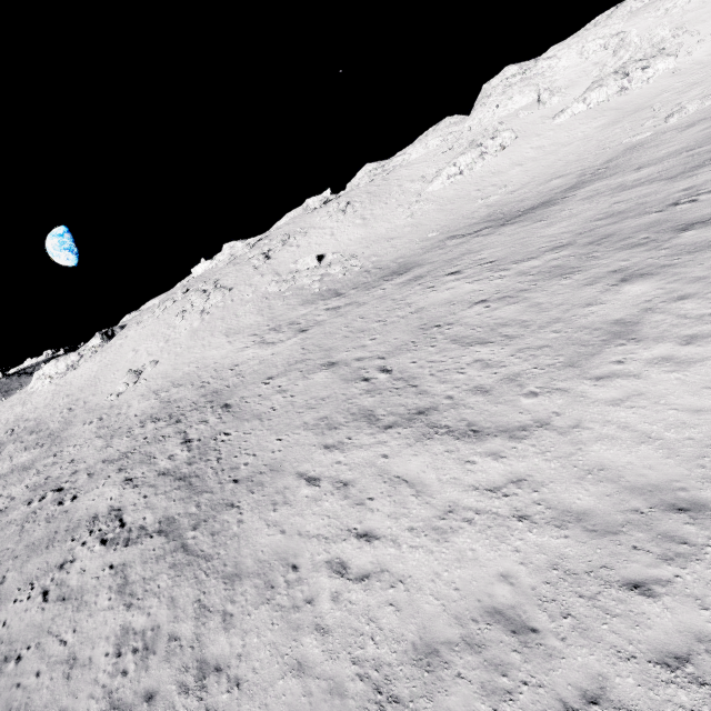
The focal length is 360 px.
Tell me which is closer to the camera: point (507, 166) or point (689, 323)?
point (689, 323)

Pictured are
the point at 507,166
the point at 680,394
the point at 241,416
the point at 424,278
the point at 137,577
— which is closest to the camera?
the point at 680,394

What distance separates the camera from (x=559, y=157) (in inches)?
1410

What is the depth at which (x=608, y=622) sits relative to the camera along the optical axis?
6168 mm

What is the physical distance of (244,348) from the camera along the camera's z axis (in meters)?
29.6

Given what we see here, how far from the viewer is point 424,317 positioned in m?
19.1

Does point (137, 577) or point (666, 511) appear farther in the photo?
point (137, 577)

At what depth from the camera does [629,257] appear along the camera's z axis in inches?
587

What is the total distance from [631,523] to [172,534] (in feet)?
44.7

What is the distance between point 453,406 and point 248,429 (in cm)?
977

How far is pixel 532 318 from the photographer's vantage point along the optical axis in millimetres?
14664

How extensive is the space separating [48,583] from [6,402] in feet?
194

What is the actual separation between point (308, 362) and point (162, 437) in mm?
9389

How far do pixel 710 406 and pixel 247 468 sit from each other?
47.6ft

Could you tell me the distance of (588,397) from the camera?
10.3m

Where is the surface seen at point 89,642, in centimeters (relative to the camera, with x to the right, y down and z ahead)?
(-753, 812, 1005)

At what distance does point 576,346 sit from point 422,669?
1046cm

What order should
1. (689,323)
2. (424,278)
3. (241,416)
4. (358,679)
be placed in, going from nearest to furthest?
(358,679), (689,323), (241,416), (424,278)

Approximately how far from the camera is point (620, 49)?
1656 inches

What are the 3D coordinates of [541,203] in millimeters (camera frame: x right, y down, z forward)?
(14836, -12090, 28344)

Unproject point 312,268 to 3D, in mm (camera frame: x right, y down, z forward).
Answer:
(-4606, -9391, 38281)

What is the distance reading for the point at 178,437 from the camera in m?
19.6

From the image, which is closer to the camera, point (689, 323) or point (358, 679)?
point (358, 679)
